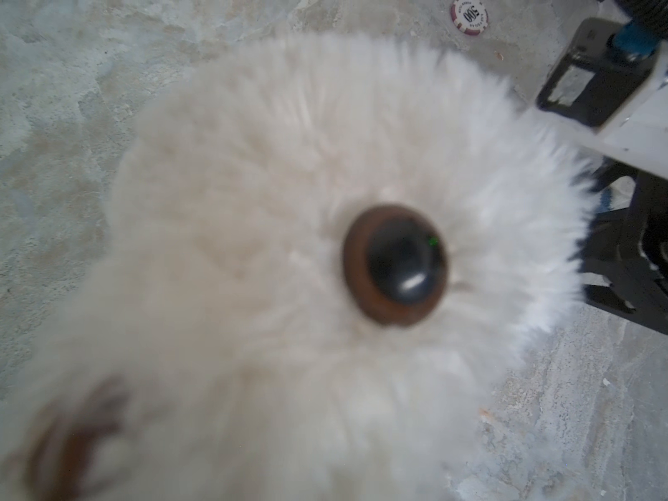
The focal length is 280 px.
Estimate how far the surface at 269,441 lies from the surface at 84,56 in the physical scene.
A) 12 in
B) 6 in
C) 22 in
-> A
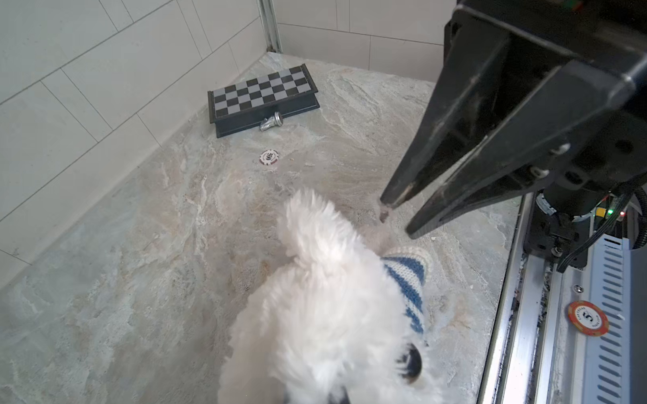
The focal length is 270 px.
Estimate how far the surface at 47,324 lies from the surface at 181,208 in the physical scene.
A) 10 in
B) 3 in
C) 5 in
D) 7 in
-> A
